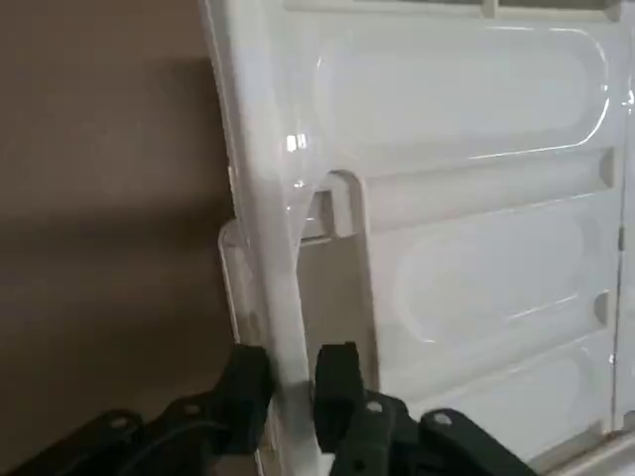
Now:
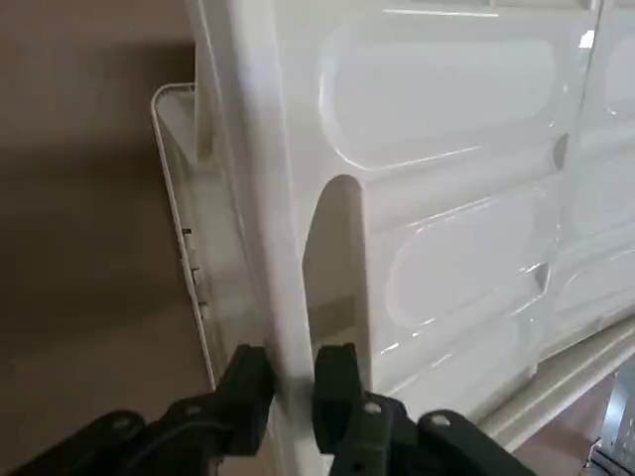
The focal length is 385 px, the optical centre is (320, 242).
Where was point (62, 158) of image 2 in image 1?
[128, 296]
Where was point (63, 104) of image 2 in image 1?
[134, 244]
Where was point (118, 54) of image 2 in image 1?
[190, 191]
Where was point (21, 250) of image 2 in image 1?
[80, 393]
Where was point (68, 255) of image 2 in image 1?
[127, 396]
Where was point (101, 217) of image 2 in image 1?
[162, 354]
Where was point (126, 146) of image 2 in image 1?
[192, 280]
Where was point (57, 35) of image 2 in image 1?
[134, 180]
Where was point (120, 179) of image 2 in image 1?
[184, 314]
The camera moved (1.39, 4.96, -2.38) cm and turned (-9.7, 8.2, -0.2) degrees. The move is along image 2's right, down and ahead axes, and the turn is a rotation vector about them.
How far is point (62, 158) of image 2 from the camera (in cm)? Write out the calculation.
Same point in image 1: (128, 296)
Lens distortion: small
Without the rotation = (128, 296) rotated by (9.7, -8.2, 0.2) degrees = (56, 231)
Shift in y = 231 − 158 = 73 px
Pixels from centre = 231 − 242 = -11 px
Depth = (focal length × move down − pixels from centre × move ahead) / shift = (385 × 4.96 − (-11) × (-2.38)) / 73 = (1909.6 − 26.18) / 73 = 1883.42 / 73 = 25.8 cm
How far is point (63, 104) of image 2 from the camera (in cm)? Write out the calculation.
Same point in image 1: (134, 244)
Lens distortion: small
Without the rotation = (134, 244) rotated by (9.7, -8.2, 0.2) degrees = (57, 175)
Shift in y = 175 − 104 = 71 px
Pixels from centre = 175 − 242 = -67 px
Depth = (focal length × move down − pixels from centre × move ahead) / shift = (385 × 4.96 − (-67) × (-2.38)) / 71 = (1909.6 − 159.46) / 71 = 1750.14 / 71 = 24.6 cm
